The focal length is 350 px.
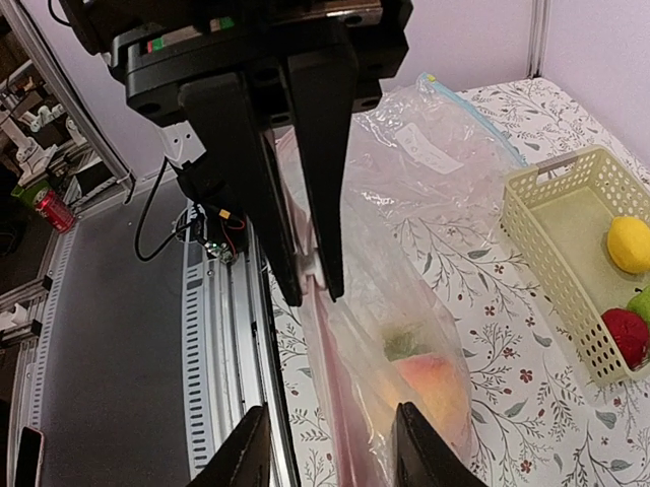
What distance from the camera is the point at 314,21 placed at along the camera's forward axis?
0.286 feet

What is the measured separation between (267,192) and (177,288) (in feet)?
1.556

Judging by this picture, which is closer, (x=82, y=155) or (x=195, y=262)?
(x=195, y=262)

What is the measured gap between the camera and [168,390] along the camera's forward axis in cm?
41.1

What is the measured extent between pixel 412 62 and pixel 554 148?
33.9 cm

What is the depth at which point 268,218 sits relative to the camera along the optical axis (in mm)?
103

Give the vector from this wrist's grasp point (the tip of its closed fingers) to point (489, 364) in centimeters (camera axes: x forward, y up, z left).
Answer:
(25.6, -8.8, -18.4)

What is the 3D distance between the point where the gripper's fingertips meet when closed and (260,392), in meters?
0.333

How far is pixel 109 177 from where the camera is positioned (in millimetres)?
739

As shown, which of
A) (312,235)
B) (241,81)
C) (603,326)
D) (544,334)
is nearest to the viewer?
(241,81)

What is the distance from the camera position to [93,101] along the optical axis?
553 mm

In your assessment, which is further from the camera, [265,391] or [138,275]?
[138,275]

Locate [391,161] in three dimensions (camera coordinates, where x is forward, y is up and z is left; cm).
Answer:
(46.7, 11.1, -9.0)

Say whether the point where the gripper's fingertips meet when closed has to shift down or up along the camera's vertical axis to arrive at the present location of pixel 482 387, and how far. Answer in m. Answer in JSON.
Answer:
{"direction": "down", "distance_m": 0.110}

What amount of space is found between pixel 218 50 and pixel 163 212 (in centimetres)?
61.9

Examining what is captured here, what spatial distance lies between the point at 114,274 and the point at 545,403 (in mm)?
704

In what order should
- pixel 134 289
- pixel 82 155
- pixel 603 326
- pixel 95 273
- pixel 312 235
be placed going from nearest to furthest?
1. pixel 312 235
2. pixel 603 326
3. pixel 134 289
4. pixel 95 273
5. pixel 82 155

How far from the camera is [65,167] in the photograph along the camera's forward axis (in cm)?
95.7

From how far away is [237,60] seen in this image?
3.38 inches

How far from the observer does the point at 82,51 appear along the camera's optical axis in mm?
469

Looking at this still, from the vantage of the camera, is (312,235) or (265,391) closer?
(312,235)

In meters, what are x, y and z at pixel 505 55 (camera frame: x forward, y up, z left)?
(0.668, 0.444, -0.427)

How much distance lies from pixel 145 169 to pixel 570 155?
0.824m

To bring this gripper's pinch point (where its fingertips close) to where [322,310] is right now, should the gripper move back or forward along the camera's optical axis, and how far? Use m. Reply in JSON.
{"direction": "forward", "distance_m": 0.026}

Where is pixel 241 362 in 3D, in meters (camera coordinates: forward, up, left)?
(0.417, -0.155, 0.109)

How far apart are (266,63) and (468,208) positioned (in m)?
0.393

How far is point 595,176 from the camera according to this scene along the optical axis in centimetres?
42.5
